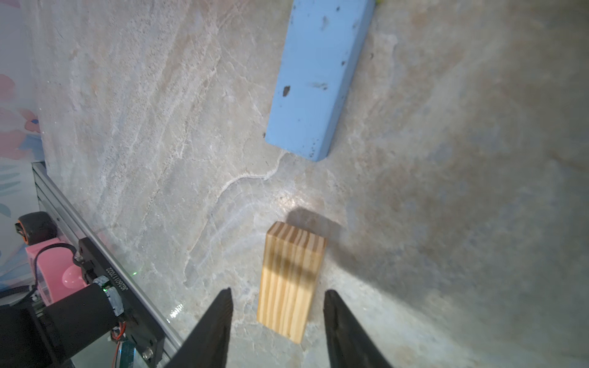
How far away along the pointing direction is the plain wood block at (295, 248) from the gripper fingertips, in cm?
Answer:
1.6 centimetres
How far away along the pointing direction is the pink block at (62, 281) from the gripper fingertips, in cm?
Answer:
14.0 centimetres
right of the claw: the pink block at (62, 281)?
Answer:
no
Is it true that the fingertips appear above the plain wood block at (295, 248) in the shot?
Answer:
no
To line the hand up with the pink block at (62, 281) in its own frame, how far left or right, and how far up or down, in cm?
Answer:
31.6 centimetres to the left / 16.1 centimetres down
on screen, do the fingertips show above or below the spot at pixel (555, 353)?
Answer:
above
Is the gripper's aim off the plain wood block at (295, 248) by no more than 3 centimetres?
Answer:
yes
